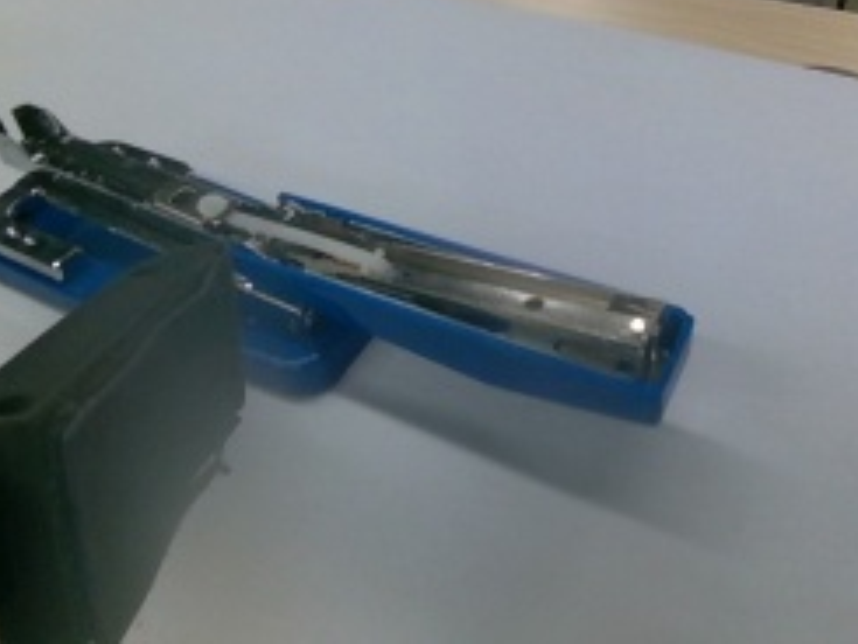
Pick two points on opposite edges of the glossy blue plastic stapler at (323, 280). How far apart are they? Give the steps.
Real span ≈ 4.8 cm
Edges: (288, 394), (345, 210)
Apparent span = √((345 - 288)² + (394 - 210)²) = 193 px
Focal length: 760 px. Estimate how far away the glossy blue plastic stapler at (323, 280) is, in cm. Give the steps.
Depth = focal length × real span / apparent span = 760 × 4.8 / 193 = 18.9 cm
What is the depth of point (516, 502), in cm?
16.7
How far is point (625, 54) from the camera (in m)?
0.313
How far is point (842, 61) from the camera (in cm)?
34.0
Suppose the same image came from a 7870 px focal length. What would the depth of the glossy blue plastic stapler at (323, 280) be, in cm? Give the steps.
Depth = focal length × real span / apparent span = 7870 × 4.8 / 193 = 195.7 cm
